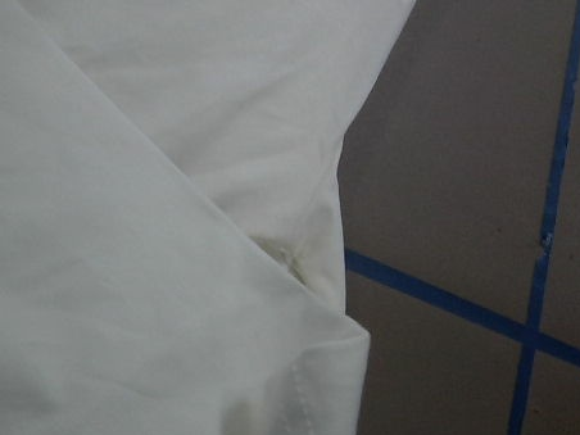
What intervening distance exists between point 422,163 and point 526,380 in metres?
0.130

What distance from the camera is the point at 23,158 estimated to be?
21.8 cm

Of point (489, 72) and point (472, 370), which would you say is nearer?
point (472, 370)

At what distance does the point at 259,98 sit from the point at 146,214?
80 millimetres

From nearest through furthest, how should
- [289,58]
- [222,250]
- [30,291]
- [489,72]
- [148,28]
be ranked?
[30,291], [222,250], [148,28], [289,58], [489,72]

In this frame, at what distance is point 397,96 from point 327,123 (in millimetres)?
61

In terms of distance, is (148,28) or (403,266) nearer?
(148,28)

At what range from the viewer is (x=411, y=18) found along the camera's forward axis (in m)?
0.341

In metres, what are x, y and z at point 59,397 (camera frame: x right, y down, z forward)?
(-0.078, 0.061, 0.201)

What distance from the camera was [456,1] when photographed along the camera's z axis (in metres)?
0.360

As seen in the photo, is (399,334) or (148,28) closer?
(148,28)

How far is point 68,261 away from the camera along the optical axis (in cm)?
21.5

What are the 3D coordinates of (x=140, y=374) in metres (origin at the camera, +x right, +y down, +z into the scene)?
(-0.054, 0.057, 0.213)

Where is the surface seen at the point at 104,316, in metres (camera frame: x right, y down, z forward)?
(-0.067, 0.036, 0.215)

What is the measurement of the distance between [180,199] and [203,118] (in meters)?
0.041

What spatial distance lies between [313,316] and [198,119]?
0.319 ft

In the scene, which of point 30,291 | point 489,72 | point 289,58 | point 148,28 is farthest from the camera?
point 489,72

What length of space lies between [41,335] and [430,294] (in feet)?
0.611

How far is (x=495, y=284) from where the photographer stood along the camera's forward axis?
32.4cm

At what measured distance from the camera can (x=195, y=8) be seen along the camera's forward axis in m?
0.274

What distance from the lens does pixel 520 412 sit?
0.312 m

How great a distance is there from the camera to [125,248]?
0.223 metres

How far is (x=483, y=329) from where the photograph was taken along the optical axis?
314 millimetres
